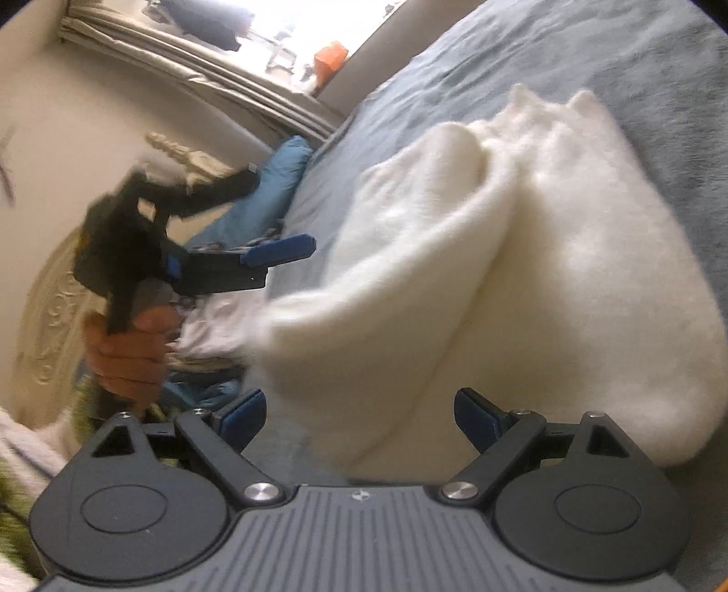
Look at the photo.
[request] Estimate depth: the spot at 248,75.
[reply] That's 1.508 meters.
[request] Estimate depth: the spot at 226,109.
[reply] That's 1.585 meters.
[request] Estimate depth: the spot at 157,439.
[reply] That's 0.074 meters.
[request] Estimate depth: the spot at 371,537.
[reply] That's 0.045 meters.
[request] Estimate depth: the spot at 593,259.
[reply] That's 0.130 meters.
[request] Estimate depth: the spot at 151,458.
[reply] That's 0.060 meters.
